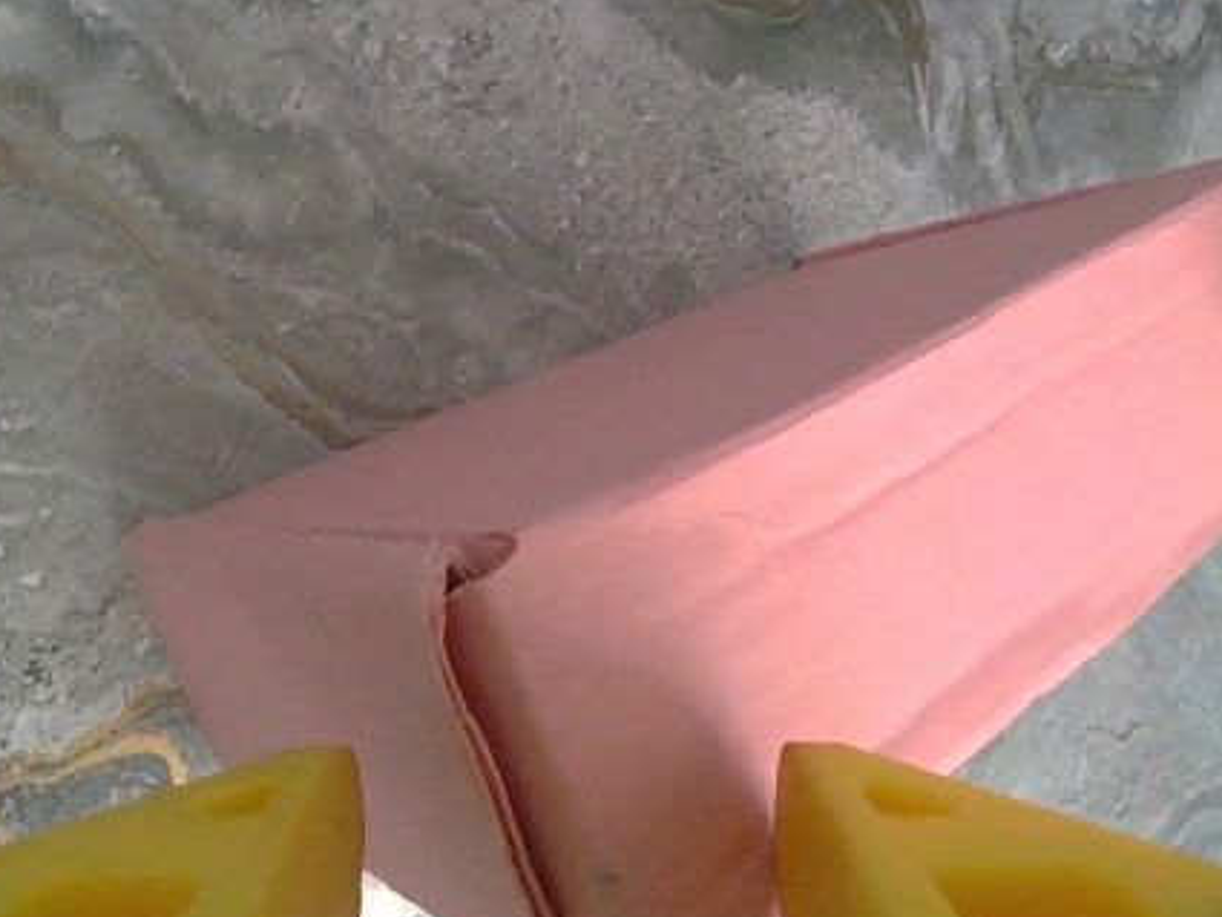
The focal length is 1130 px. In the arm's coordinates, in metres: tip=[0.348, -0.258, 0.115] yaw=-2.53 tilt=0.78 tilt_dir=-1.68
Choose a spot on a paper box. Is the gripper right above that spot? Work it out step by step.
Paper box: pixel (864, 498)
Going straight down, the gripper lands at: (564, 811)
Gap right in the picture ~ 0.030 m
Gap up in the picture ~ 0.025 m
Picture right, in the arm's axes = (cos(yaw), sin(yaw)) = (cos(-2.53), sin(-2.53)) = (-0.819, -0.574)
Picture up, in the arm's axes = (-sin(yaw), cos(yaw)) = (0.574, -0.819)
Move = gap right * picture right + gap up * picture up = 0.030 * (-0.819, -0.574) + 0.025 * (0.574, -0.819) = (-0.010, -0.038) m
Goal = tip + move = (0.348, -0.258) + (-0.010, -0.038) = (0.338, -0.296) m
Length of the move = sqrt((-0.010)**2 + (-0.038)**2) = 0.039 m
Lined up (within 0.02 m)? 0.039 >= 0.02, so no
